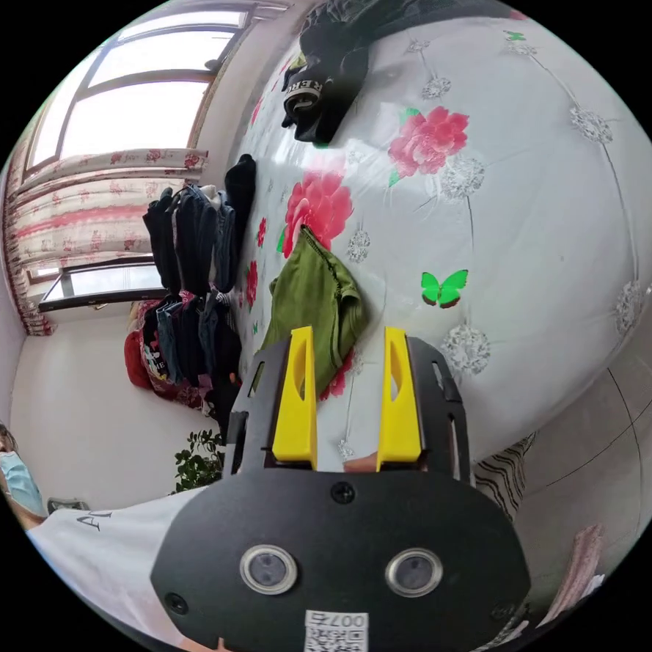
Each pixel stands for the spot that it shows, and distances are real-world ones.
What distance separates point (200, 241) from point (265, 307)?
478mm

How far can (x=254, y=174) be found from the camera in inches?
28.98

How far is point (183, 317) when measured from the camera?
0.931 meters

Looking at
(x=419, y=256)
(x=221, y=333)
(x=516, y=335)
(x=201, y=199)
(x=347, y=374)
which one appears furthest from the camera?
(x=221, y=333)

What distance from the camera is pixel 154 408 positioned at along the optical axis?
145.1 cm

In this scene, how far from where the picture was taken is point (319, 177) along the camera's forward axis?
1.046 ft

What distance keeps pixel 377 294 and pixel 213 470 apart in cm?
137.4

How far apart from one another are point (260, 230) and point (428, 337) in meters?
0.640

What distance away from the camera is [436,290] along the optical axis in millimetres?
165

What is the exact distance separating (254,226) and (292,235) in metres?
0.389

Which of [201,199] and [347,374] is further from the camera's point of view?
[201,199]

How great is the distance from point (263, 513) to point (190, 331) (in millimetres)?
1159

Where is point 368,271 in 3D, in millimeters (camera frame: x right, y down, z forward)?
(50, -65, 238)

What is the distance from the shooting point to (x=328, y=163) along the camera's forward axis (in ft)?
0.964

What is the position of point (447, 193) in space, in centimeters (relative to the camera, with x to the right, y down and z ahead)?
(10.7, -11.9, 14.4)

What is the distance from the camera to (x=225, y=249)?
85.4 cm

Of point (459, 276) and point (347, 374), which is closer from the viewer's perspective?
point (459, 276)

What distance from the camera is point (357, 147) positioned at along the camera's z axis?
233 mm

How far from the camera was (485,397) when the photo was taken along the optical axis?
126 mm

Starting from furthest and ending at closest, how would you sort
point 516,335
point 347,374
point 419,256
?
1. point 347,374
2. point 419,256
3. point 516,335

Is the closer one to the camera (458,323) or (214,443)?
(458,323)

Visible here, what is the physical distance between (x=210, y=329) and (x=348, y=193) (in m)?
0.982

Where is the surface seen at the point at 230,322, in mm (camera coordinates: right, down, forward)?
(-516, -22, 1055)
